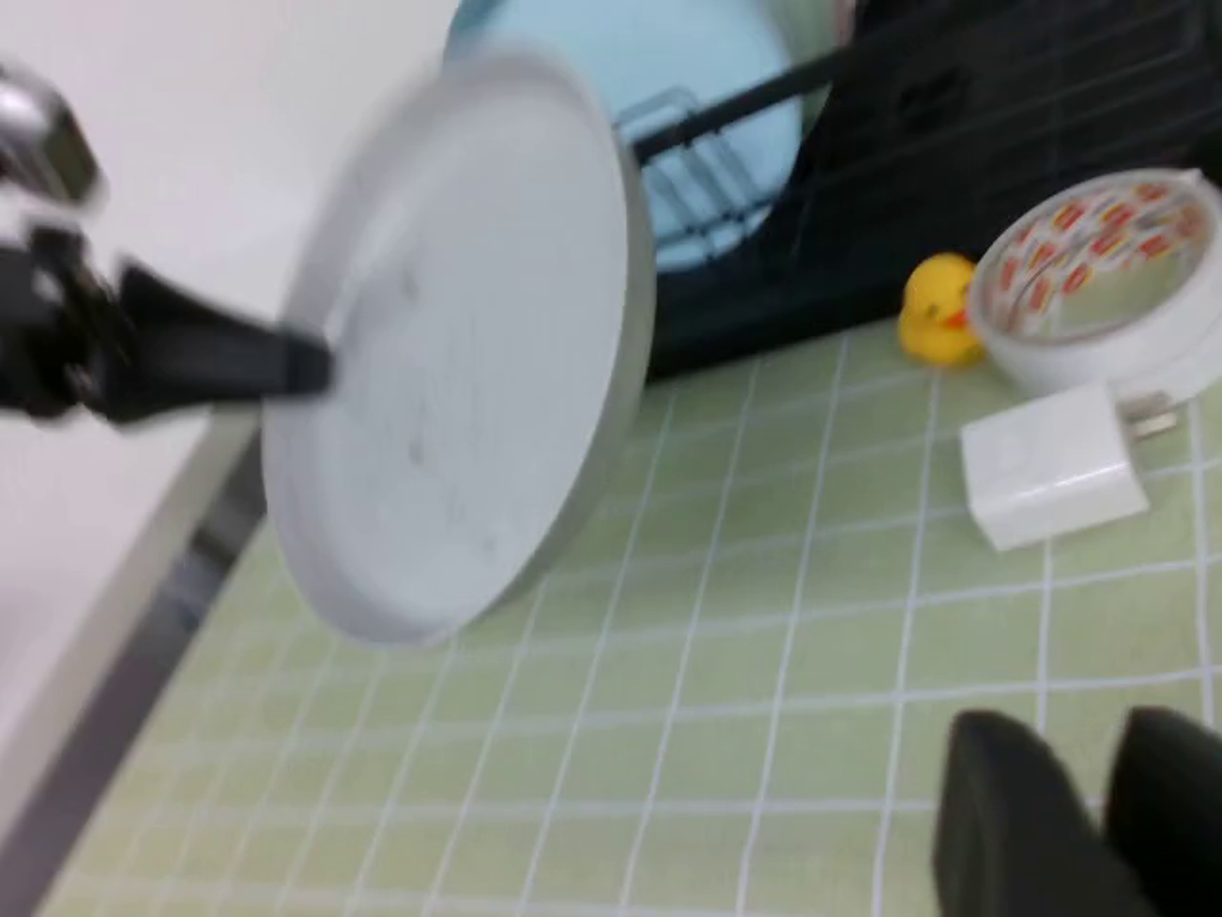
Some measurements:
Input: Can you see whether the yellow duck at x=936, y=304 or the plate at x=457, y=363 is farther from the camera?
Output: the yellow duck
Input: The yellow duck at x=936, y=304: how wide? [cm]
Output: ~2.7 cm
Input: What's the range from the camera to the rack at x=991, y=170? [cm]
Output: ~48.6 cm
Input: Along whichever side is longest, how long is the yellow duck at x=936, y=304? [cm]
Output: ~4.4 cm
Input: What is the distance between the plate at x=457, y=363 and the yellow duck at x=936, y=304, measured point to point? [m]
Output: ~0.198 m
